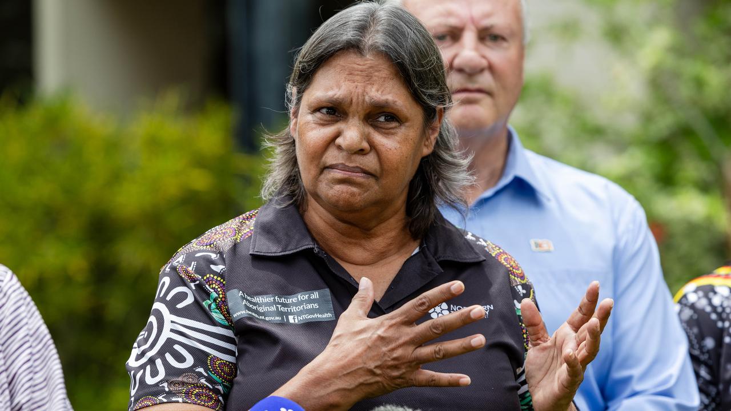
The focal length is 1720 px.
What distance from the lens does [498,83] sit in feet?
21.0

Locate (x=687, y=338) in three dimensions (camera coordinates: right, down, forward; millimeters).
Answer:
(1197, 495, 6375)

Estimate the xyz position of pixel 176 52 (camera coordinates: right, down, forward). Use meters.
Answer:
(-1.91, -1.54, 17.36)

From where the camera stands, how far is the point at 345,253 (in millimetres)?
4836

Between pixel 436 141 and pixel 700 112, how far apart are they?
7204mm

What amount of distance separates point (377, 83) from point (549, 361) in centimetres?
89

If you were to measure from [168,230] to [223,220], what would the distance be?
0.74m

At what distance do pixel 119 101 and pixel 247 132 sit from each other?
4009 millimetres

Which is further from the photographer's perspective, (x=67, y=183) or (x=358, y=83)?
(x=67, y=183)

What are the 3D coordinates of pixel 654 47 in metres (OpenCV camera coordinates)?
(1.95, -1.06, 11.57)

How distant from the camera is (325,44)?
4.57 m

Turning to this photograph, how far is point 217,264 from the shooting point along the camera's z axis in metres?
4.46

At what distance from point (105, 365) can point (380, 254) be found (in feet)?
22.1

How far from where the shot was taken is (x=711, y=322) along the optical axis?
6270 mm

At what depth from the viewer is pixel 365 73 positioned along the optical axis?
14.9ft

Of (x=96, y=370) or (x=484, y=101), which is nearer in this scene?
(x=484, y=101)

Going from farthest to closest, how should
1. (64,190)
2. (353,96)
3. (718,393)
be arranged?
(64,190) → (718,393) → (353,96)

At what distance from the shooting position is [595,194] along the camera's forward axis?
6.59 meters

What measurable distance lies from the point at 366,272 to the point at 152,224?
21.8 ft

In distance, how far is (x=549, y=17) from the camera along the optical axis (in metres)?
12.3

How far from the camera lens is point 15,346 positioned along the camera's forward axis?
4.90 meters

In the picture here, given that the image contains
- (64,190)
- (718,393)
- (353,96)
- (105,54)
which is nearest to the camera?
(353,96)

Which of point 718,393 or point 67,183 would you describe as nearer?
point 718,393
